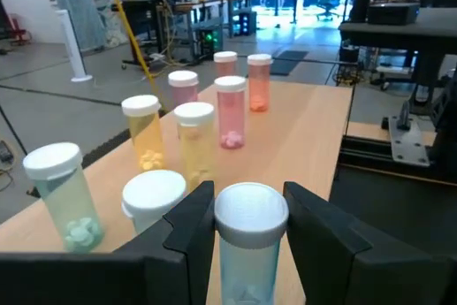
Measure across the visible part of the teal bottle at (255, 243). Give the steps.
True size ~ 1.9 cm
Opposite edges: (220, 243), (279, 243)
Size in the image = 279 - 220 = 59 px
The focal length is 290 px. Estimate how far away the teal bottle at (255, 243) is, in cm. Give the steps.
Distance = focal length * true size / size in the image = 290 * 1.9 / 59 = 9.3 cm
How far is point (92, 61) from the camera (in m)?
4.825
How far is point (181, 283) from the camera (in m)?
0.059
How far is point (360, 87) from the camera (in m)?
3.334
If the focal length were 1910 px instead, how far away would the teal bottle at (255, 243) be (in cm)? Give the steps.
Distance = focal length * true size / size in the image = 1910 * 1.9 / 59 = 61.5 cm
